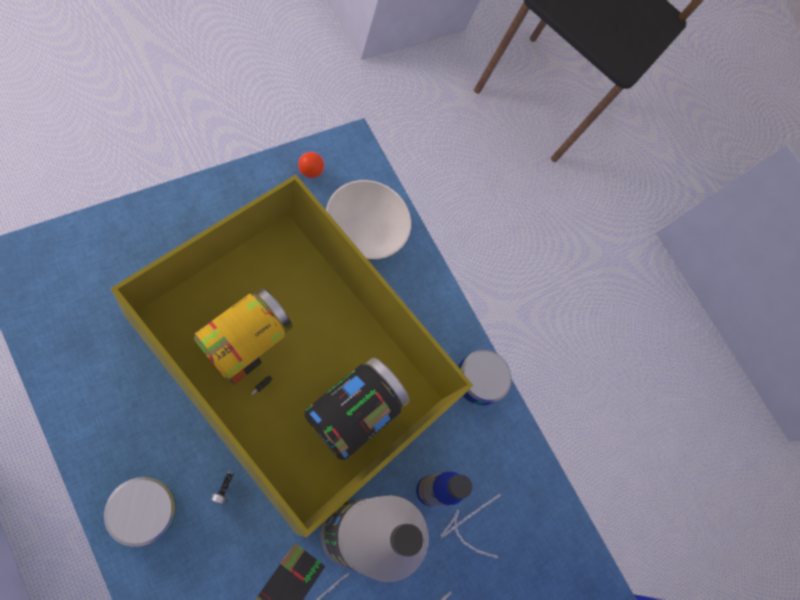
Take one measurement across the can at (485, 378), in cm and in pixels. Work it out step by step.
Actual size ≈ 8.5 cm
Edges: (481, 350), (490, 403)
Size in pixels = sqrt((490 - 481)^2 + (403 - 350)^2) = 54 px
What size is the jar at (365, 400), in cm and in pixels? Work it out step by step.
Actual size ≈ 12.2 cm
Edges: (321, 437), (395, 376)
Size in pixels = sqrt((395 - 321)^2 + (437 - 376)^2) = 96 px
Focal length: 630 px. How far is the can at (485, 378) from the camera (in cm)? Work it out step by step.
Depth = focal length * actual size / size in pixels = 630 * 8.5 / 54 = 99.2 cm
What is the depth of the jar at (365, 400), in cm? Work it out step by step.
Depth = focal length * actual size / size in pixels = 630 * 12.2 / 96 = 80.1 cm
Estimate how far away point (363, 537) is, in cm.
65.8
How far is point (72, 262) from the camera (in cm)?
92.0
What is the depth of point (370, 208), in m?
1.067
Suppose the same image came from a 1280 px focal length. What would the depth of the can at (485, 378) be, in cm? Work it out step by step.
Depth = focal length * actual size / size in pixels = 1280 * 8.5 / 54 = 201.5 cm
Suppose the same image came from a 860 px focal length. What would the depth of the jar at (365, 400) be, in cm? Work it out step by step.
Depth = focal length * actual size / size in pixels = 860 * 12.2 / 96 = 109.3 cm
